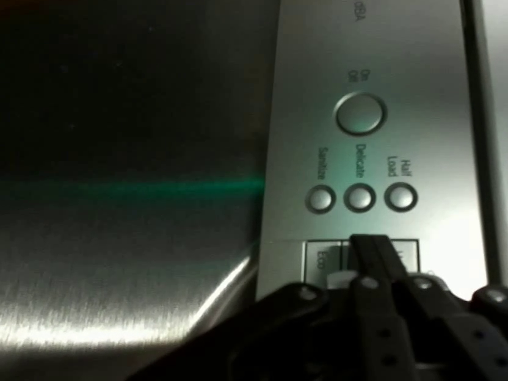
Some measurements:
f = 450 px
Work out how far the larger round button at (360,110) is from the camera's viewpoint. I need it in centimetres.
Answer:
approximately 20.4 centimetres
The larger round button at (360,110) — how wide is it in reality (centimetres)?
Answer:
approximately 2.1 centimetres
